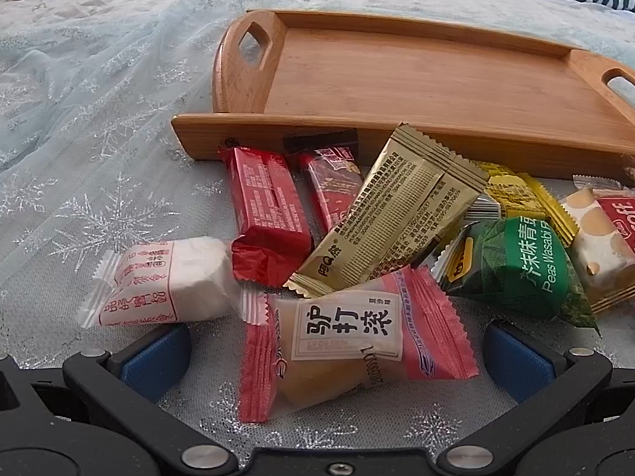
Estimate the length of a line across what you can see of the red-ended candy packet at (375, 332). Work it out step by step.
True span ~ 6.8 cm
Edges: (243, 361), (457, 315)
Span in the image = sqrt((457 - 243)**2 + (361 - 315)**2) = 219 px
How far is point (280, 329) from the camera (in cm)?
13.3
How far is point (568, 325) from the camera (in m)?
0.153
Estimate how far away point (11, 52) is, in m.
0.359
